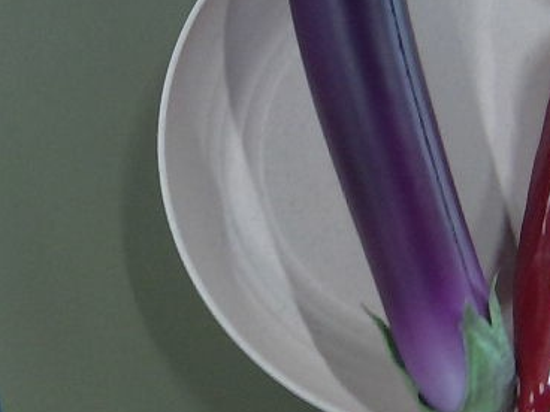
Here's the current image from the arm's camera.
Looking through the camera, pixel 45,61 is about 294mm away.
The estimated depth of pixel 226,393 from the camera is 280mm.
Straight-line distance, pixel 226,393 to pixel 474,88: 161mm.
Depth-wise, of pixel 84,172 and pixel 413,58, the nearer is pixel 413,58.
